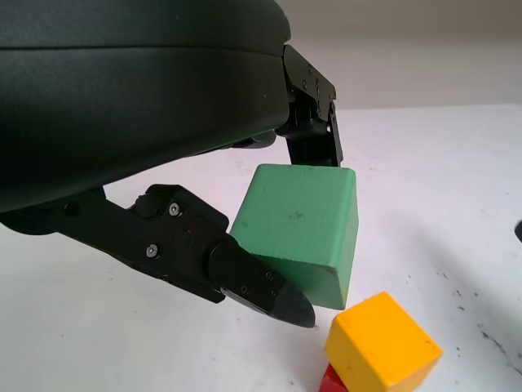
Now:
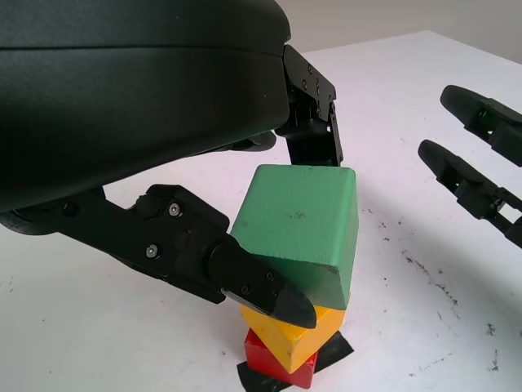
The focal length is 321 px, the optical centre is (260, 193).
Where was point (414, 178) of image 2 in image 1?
[493, 252]
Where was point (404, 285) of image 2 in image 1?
[478, 360]
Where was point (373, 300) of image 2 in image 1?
[444, 367]
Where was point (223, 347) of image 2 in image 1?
[292, 377]
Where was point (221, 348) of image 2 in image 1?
[290, 378]
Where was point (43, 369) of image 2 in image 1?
[131, 355]
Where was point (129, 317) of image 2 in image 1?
[207, 327]
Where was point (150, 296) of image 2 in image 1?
[227, 312]
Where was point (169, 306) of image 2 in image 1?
[244, 325]
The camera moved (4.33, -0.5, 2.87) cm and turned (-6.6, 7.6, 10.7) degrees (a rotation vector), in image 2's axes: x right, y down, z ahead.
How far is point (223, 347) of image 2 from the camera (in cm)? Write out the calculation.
Match in image 1: (292, 377)
Lens distortion: small
Without the rotation = (292, 377) rotated by (6.6, -7.6, -10.7) degrees = (277, 325)
Shift in x = 277 − 223 = 54 px
Pixels from centre = 277 − 260 = 17 px
Depth = (focal length × move right − pixels from centre × move ahead) / shift = (321 × 4.33 − 17 × 2.87) / 54 = (1389.93 − 48.79) / 54 = 1341.14 / 54 = 24.8 cm
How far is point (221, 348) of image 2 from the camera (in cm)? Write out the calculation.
Match in image 1: (290, 378)
Lens distortion: small
Without the rotation = (290, 378) rotated by (6.6, -7.6, -10.7) degrees = (275, 326)
Shift in x = 275 − 221 = 54 px
Pixels from centre = 275 − 260 = 15 px
Depth = (focal length × move right − pixels from centre × move ahead) / shift = (321 × 4.33 − 15 × 2.87) / 54 = (1389.93 − 43.05) / 54 = 1346.88 / 54 = 24.9 cm
